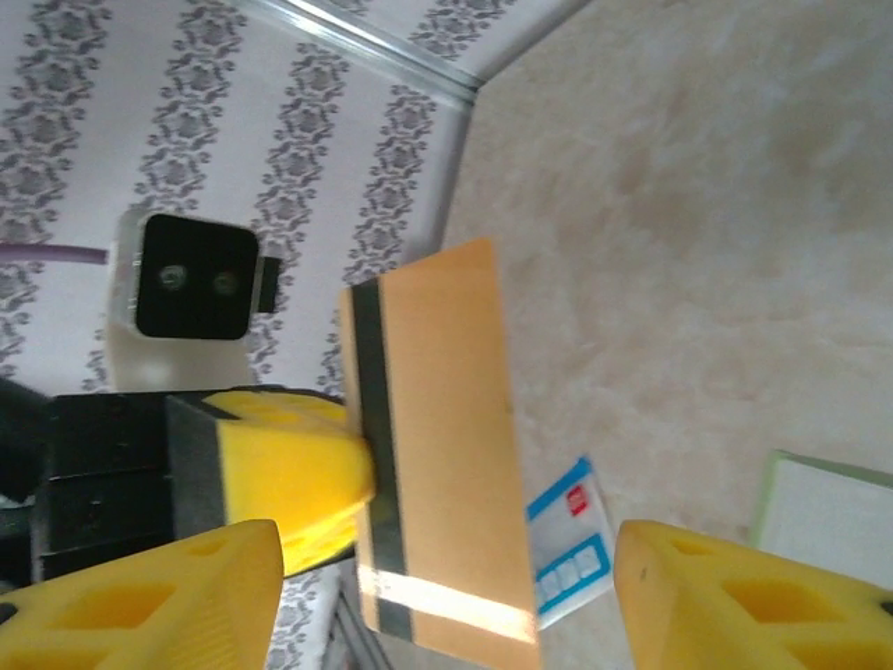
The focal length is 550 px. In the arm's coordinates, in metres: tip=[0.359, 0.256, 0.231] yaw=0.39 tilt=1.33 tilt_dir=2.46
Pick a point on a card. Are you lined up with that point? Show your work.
Card: pixel (433, 447)
Where the gripper would land, going straight down: (539, 558)
Gap right in the picture ~ -0.017 m
Gap up in the picture ~ 0.025 m
Picture right, in the arm's axes = (cos(yaw), sin(yaw)) = (cos(0.39), sin(0.39)) = (0.925, 0.380)
Picture up, in the arm's axes = (-sin(yaw), cos(yaw)) = (-0.380, 0.925)
Move = gap right * picture right + gap up * picture up = -0.017 * (0.925, 0.380) + 0.025 * (-0.380, 0.925) = (-0.025, 0.017) m
Goal = tip + move = (0.359, 0.256) + (-0.025, 0.017) = (0.334, 0.273) m
Distance to move = sqrt((-0.025)**2 + 0.017**2) = 0.030 m
Lined up (within 0.02 m)? 0.030 >= 0.02, so no
